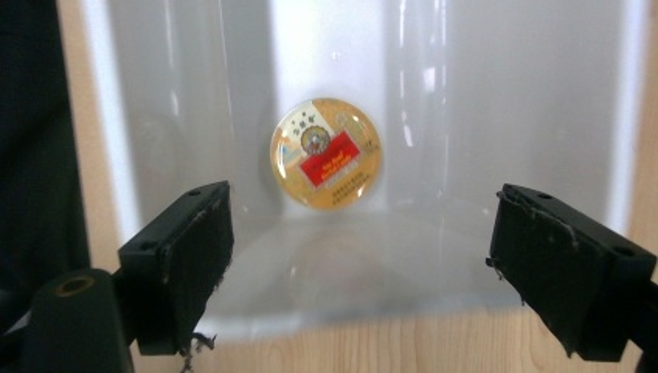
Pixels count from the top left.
What's the round gold candy tin located at (325, 149)'s width?
1: 7.1 cm 2: 11.6 cm
1: 7.1 cm
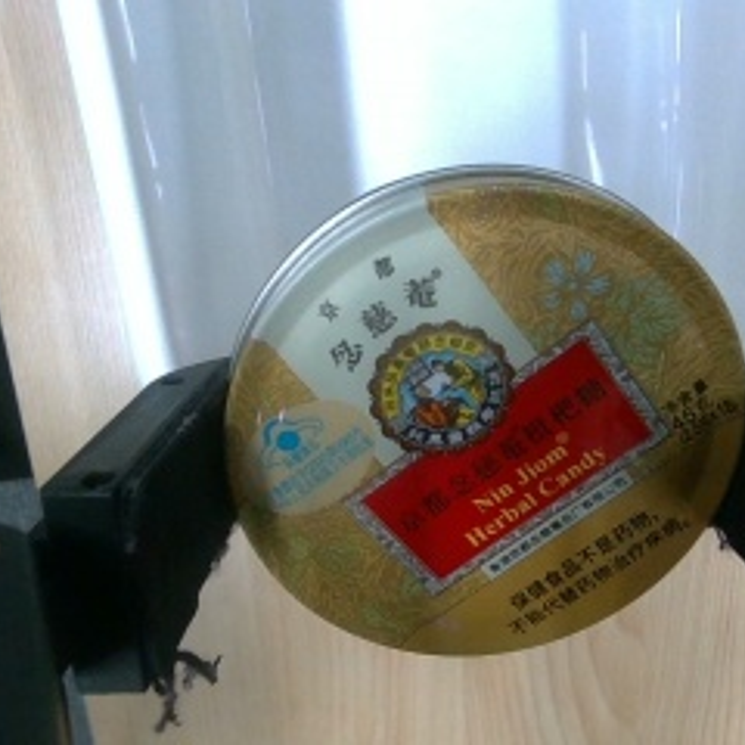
What's the round candy tin located at (488, 377)'s width?
1: 6.6 cm 2: 10.8 cm 3: 17.8 cm 4: 29.2 cm
1: 6.6 cm
